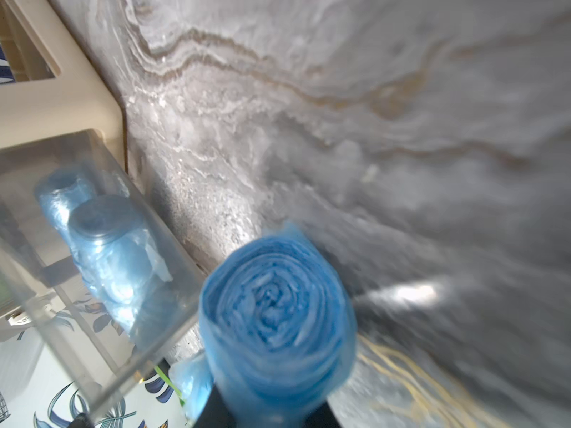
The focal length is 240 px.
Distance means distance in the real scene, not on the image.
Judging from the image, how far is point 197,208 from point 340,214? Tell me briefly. roughly 8.4 cm
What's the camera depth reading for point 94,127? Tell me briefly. 12.4 cm.
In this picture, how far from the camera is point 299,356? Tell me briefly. Roughly 6.2 cm.
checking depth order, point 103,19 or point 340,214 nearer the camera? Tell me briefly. I'd say point 340,214.
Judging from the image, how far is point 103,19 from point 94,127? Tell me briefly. Just about 5.0 cm.
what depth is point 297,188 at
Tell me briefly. Maybe 7.8 cm.
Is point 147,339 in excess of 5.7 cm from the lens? Yep
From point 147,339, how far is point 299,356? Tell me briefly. Straight line: 7.7 cm.
